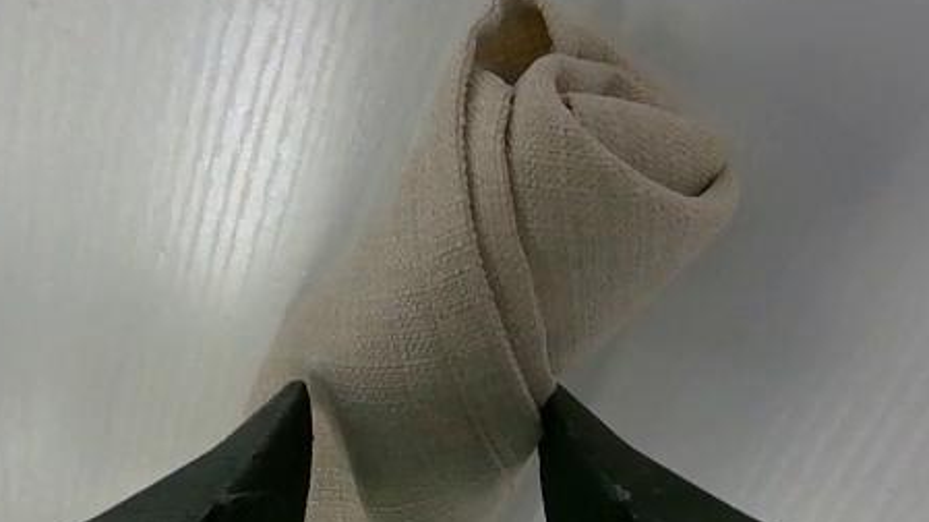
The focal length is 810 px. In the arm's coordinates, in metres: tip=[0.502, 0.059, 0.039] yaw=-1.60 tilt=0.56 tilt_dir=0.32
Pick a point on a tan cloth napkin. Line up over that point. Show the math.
Tan cloth napkin: pixel (561, 191)
Where the gripper would land: (420, 384)
Offset right in the picture: about 0.025 m
Offset up in the picture: about 0.039 m
Picture right, in the arm's axes = (cos(yaw), sin(yaw)) = (cos(-1.60), sin(-1.60)) = (-0.029, -1.000)
Picture up, in the arm's axes = (-sin(yaw), cos(yaw)) = (1.000, -0.029)
Move = offset right * picture right + offset up * picture up = 0.025 * (-0.029, -1.000) + 0.039 * (1.000, -0.029) = (0.038, -0.026) m
Target = tip + move = (0.502, 0.059) + (0.038, -0.026) = (0.540, 0.033) m
Length of the move = sqrt(0.038^2 + (-0.026)^2) = 0.046 m
Lined up before moving (within 0.02 m)? 0.046 >= 0.02, so no
